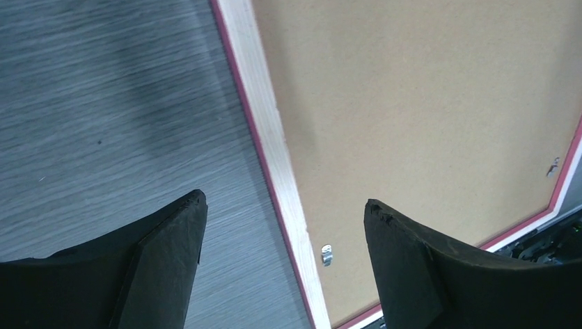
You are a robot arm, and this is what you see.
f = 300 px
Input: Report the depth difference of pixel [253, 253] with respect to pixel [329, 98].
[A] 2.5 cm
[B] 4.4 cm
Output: B
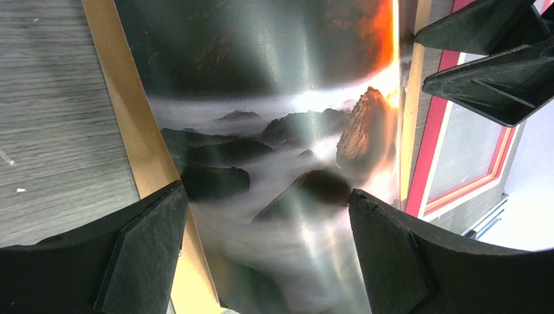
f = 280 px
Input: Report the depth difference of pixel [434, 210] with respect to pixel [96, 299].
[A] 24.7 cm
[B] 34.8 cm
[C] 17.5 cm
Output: B
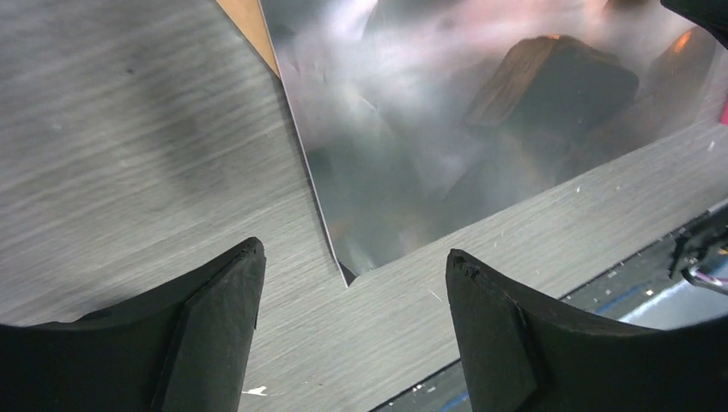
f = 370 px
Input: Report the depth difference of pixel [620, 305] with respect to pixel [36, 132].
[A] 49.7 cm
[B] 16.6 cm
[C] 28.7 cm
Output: C
